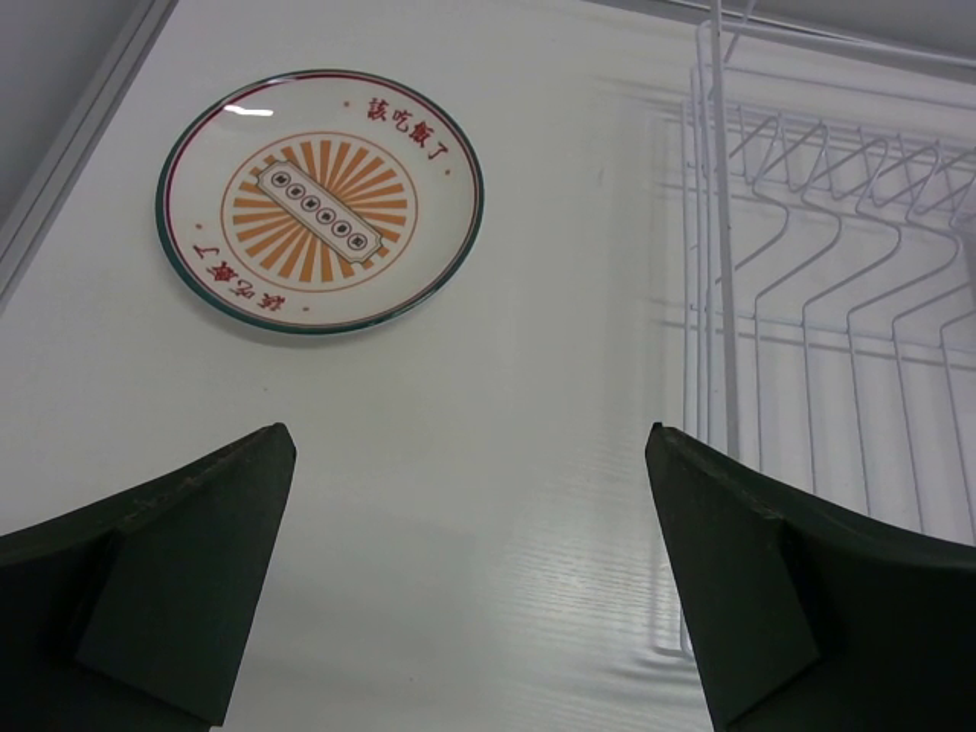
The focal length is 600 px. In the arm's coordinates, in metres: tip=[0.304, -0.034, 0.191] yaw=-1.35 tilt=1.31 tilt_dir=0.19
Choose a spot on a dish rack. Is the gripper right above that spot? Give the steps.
Dish rack: at (831, 232)
Spot straight below the gripper: (441, 550)
Offset right in the image ~ 0.277 m
Offset up in the image ~ 0.220 m
Image right, in the arm's axes = (cos(yaw), sin(yaw)) = (cos(-1.35), sin(-1.35)) = (0.219, -0.976)
Image up, in the arm's axes = (-sin(yaw), cos(yaw)) = (0.976, 0.219)
Move = offset right * image right + offset up * image up = 0.277 * (0.219, -0.976) + 0.220 * (0.976, 0.219) = (0.275, -0.222) m
Target = tip + move = (0.304, -0.034) + (0.275, -0.222) = (0.579, -0.256) m
Length of the move = sqrt(0.275**2 + (-0.222)**2) = 0.353 m
Lined up (within 0.02 m)? 0.353 >= 0.02, so no
